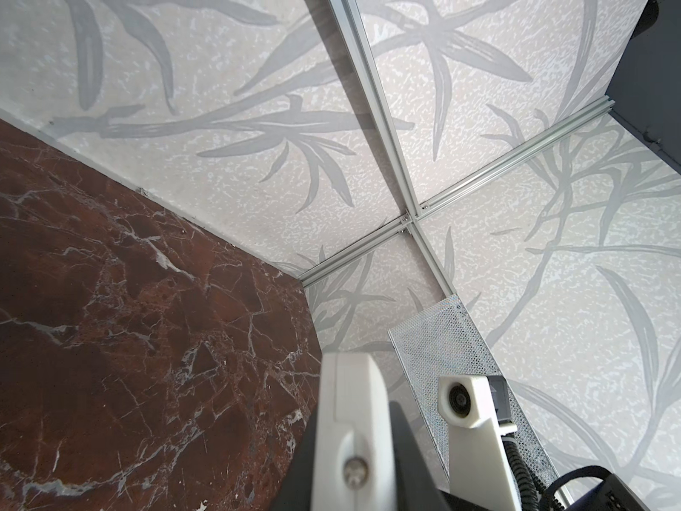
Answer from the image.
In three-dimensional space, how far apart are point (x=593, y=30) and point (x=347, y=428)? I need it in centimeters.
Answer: approx. 83.6 cm
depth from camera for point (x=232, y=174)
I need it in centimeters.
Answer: approx. 53.5 cm
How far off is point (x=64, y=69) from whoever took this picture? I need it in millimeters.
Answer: approx. 351 mm
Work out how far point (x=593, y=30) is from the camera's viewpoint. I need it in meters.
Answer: approx. 0.539 m
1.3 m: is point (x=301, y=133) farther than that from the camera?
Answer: no
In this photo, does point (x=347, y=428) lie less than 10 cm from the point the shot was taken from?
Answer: yes
